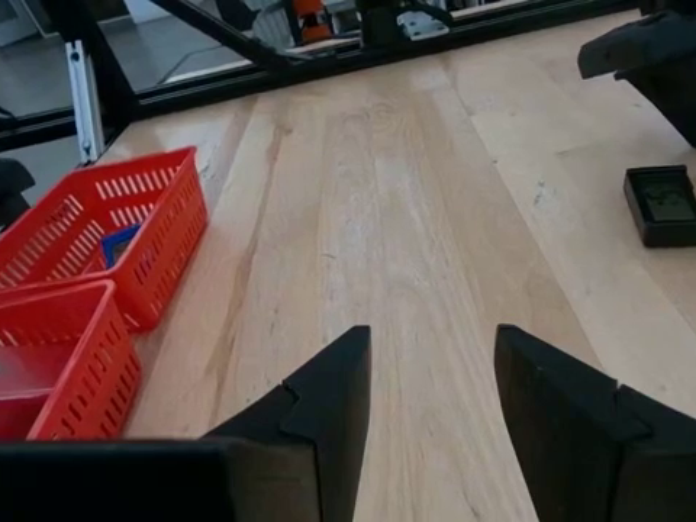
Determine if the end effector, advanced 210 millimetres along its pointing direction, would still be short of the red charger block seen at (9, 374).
nope
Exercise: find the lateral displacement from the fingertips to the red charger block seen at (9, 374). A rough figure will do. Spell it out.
left: one hundred eighty-two millimetres
